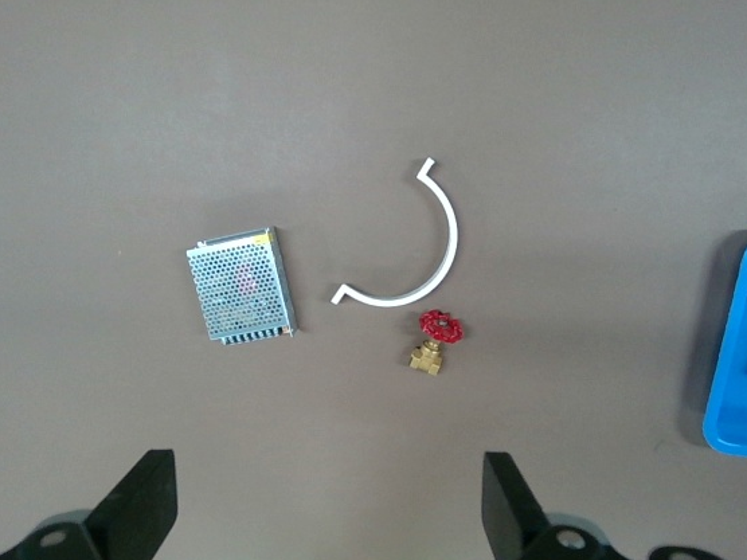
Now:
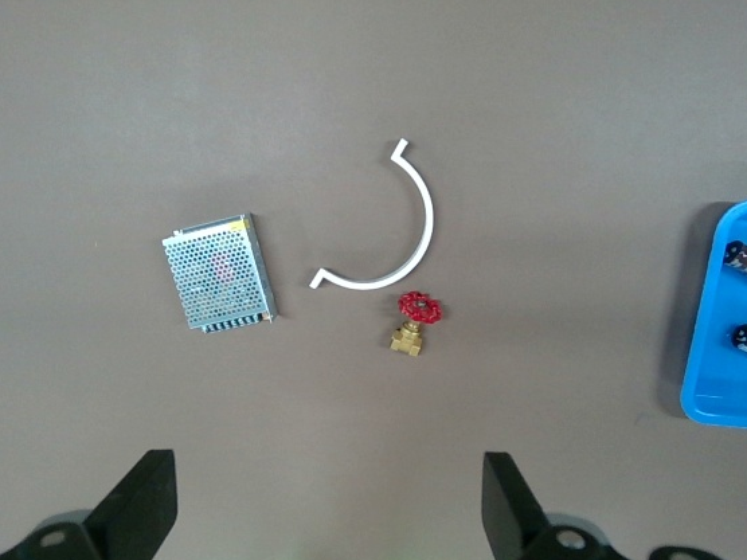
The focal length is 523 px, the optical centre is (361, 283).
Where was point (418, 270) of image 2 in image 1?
[440, 289]
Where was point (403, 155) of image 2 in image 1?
[429, 174]
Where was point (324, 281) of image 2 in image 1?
[345, 297]
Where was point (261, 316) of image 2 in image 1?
[281, 329]
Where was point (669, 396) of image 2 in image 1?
[691, 424]
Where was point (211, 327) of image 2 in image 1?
[231, 339]
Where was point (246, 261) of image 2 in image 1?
[269, 274]
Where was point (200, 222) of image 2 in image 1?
[225, 234]
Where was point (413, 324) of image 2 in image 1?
[433, 342]
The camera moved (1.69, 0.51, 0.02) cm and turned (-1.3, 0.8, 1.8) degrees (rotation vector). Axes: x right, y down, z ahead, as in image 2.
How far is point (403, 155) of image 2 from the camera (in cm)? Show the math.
Match in image 1: (429, 174)
Lens distortion: small
Corrected for the turn = (429, 174) rotated by (1.3, -0.8, -1.8) degrees = (418, 160)
Disparity in x = 418 - 403 = 15 px
Pixels from centre = 418 - 361 = 57 px
Depth = (focal length * move right - pixels from centre * move ahead) / disparity = (523 * 1.69 - 57 * 0.02) / 15 = (883.87 - 1.14) / 15 = 882.73 / 15 = 58.8 cm
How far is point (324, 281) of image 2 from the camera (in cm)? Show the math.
Match in image 1: (345, 297)
Lens distortion: small
Corrected for the turn = (345, 297) rotated by (1.3, -0.8, -1.8) degrees = (338, 286)
Disparity in x = 338 - 324 = 14 px
Pixels from centre = 338 - 361 = -23 px
Depth = (focal length * move right - pixels from centre * move ahead) / disparity = (523 * 1.69 - (-23) * 0.02) / 14 = (883.87 - (-0.46)) / 14 = 884.33 / 14 = 63.2 cm
